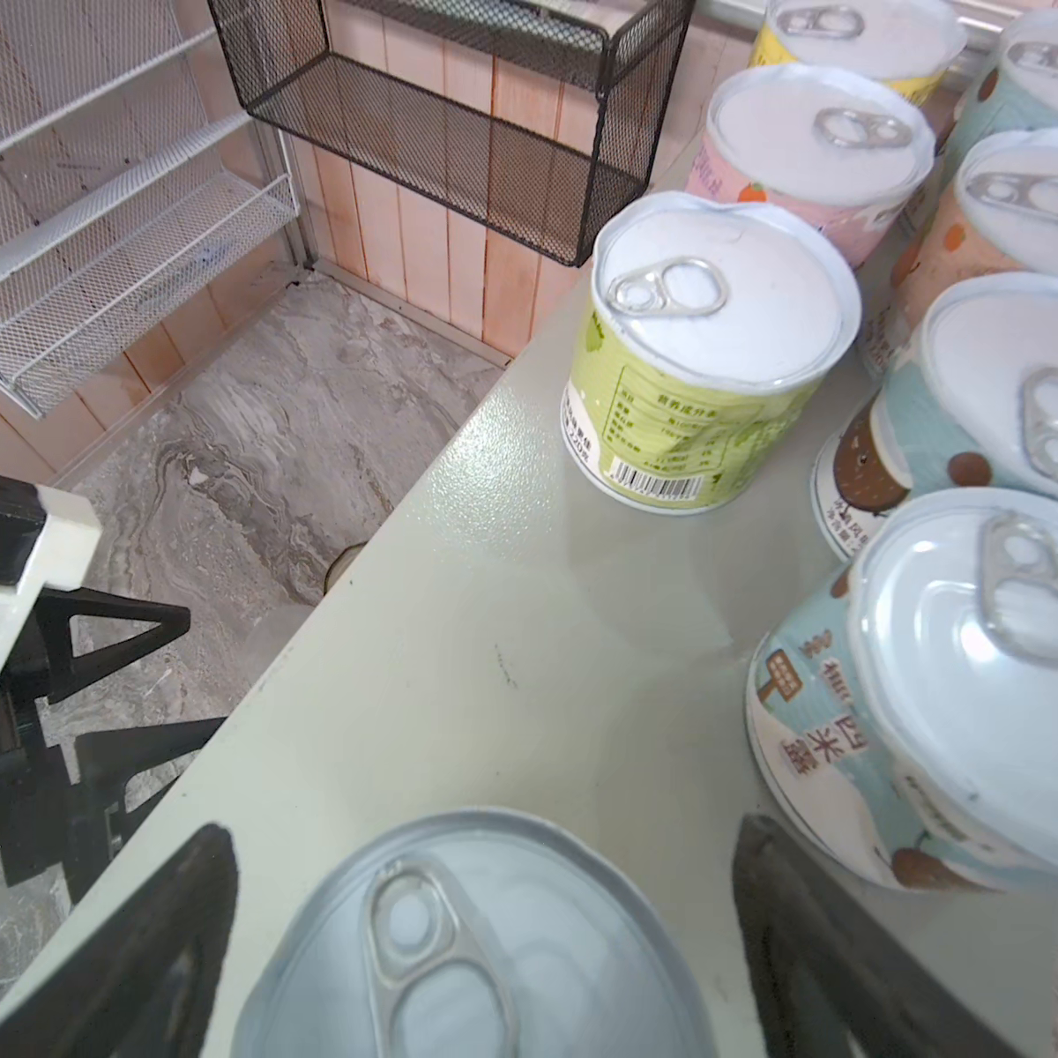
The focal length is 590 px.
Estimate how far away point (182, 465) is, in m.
0.640
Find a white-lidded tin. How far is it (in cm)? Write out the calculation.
Pixel: (1012, 718)
Endpoints: (1017, 889), (1019, 492)
Span in the image = √((1019 − 1017)² + (889 − 492)²) = 397 px
Real span ≈ 7.7 cm
Distance = focal length × real span ÷ span in the image = 590 × 7.7 ÷ 397 = 11.4 cm
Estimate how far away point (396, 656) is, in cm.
18.0
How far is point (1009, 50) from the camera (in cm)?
22.3
